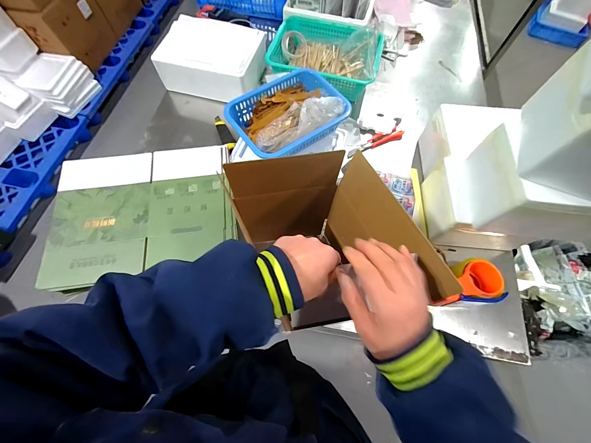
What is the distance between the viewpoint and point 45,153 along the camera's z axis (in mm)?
1542

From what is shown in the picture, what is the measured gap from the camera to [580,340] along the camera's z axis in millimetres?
776

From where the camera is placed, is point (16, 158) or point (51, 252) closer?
point (51, 252)

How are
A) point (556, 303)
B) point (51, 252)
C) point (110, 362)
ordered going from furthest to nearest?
point (556, 303) > point (51, 252) > point (110, 362)

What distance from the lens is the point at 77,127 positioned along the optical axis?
1.639 meters

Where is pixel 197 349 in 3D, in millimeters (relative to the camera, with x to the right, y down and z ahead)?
(-87, 114, 235)

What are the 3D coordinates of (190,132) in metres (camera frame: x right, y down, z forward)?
(-0.318, -0.269, 0.798)

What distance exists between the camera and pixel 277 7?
0.998 m

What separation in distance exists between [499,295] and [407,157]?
0.430 m

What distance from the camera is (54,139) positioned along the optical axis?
1.580 m

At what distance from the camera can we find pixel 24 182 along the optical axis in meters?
1.446

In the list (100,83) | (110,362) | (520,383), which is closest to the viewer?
(110,362)

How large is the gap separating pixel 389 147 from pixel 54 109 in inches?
75.22

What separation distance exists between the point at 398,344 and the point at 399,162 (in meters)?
0.642

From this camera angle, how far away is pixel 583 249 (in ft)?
2.782

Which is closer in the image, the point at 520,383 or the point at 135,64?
the point at 520,383

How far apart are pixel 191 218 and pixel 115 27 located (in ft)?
6.747

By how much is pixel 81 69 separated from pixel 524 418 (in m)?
2.840

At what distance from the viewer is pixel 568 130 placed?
35.9cm

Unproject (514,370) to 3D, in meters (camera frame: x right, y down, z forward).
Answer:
(0.891, 0.606, 1.071)

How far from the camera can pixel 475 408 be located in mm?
223

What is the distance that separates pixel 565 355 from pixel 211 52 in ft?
4.525

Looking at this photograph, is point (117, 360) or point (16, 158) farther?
point (16, 158)
